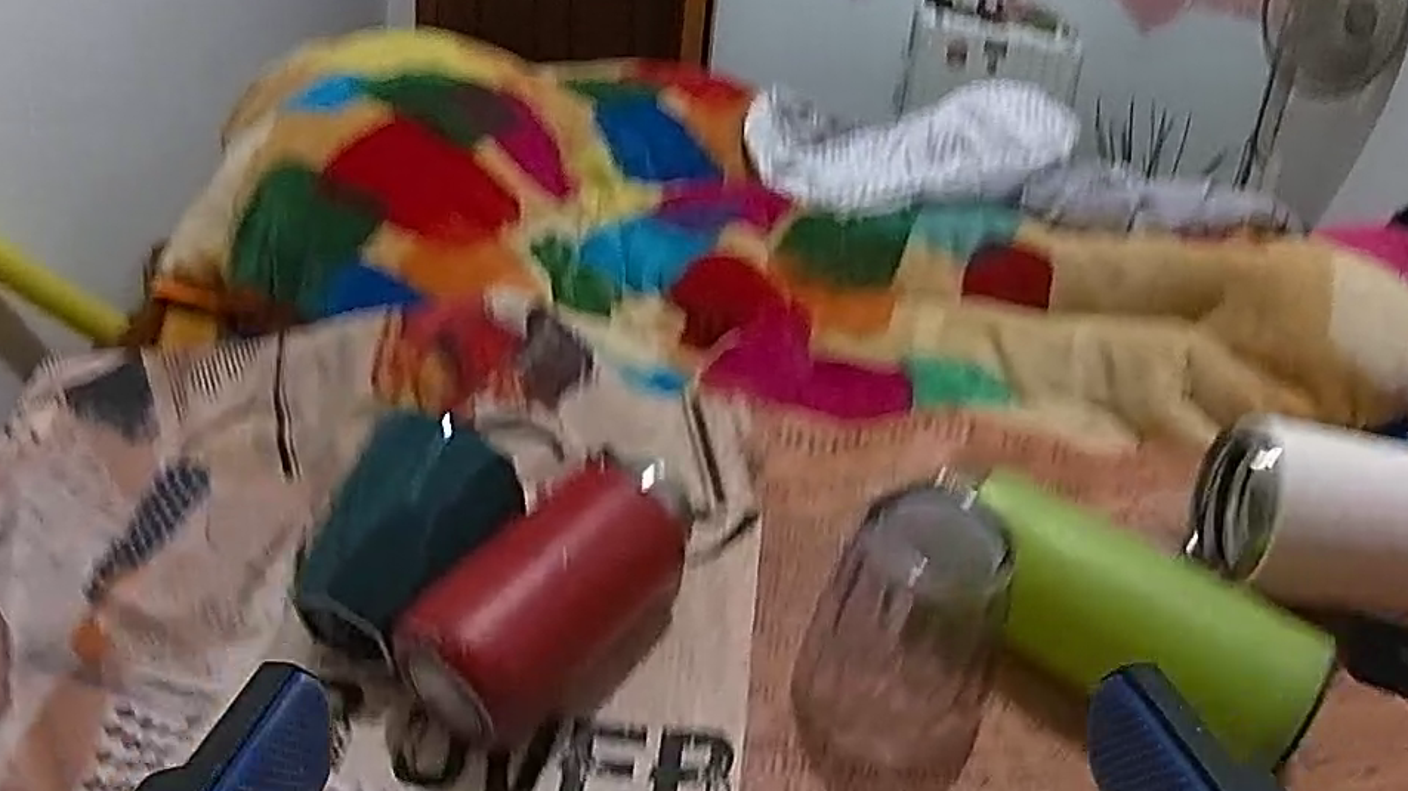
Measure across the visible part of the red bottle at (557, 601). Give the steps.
Real span ≈ 5.9 cm
Edges: (496, 536), (610, 658)
Apparent span = √((610 − 496)² + (658 − 536)²) = 167 px
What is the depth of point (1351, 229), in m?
1.26
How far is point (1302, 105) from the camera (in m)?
1.86
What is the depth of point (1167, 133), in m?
2.04
